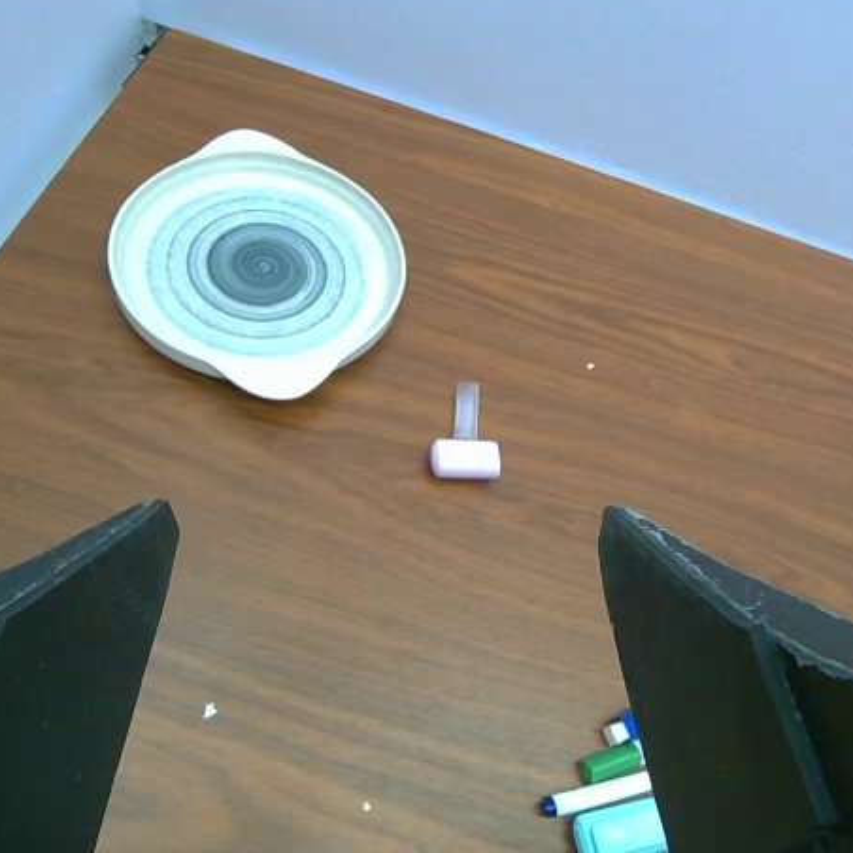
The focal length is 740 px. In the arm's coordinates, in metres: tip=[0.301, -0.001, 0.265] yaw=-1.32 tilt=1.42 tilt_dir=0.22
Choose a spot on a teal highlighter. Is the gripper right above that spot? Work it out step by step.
Teal highlighter: pixel (629, 825)
Going straight down, the gripper lands at: (299, 733)
Gap right in the picture ≈ 0.158 m
Gap up in the picture ≈ -0.039 m
Picture right, in the arm's axes = (cos(yaw), sin(yaw)) = (cos(-1.32), sin(-1.32)) = (0.248, -0.969)
Picture up, in the arm's axes = (-sin(yaw), cos(yaw)) = (0.969, 0.248)
Move = gap right · picture right + gap up · picture up = 0.158 · (0.248, -0.969) + (-0.039) · (0.969, 0.248) = (0.001, -0.163) m
Target = tip + move = (0.301, -0.001) + (0.001, -0.163) = (0.302, -0.164) m
Length of the move = √(0.001² + (-0.163)²) = 0.163 m
Lined up (within 0.02 m)? 0.163 ≥ 0.02, so no
